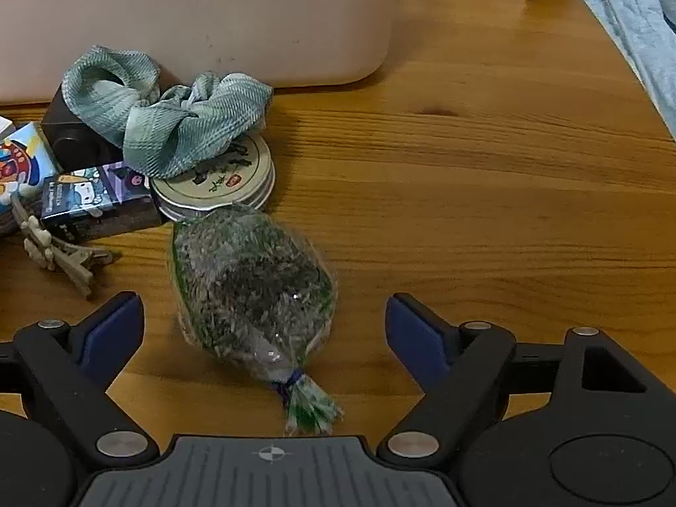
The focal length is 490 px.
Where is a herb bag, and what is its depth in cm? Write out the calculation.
Pixel: (259, 296)
Opposite edges: (180, 323), (332, 316)
Size in pixels = sqrt((332 - 180)^2 + (323 - 316)^2) = 152 px
Actual size ≈ 5.2 cm
Depth = focal length * actual size / size in pixels = 490 * 5.2 / 152 = 16.8 cm
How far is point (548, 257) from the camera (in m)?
0.188
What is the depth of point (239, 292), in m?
0.160
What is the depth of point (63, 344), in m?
0.090
